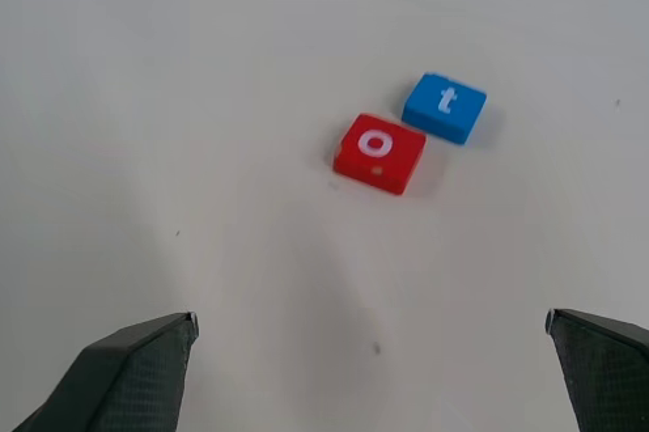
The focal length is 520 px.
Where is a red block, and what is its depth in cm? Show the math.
Position in the image: (378, 155)
Edges: (343, 139), (415, 167)
Size in the image = √((415 - 343)² + (167 - 139)²) = 77 px
Actual size ≈ 3.2 cm
Distance from the camera = focal length · actual size / size in the image = 520 · 3.2 / 77 = 21.6 cm
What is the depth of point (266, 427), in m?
0.154
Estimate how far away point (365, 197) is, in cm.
20.9
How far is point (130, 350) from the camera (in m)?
0.075
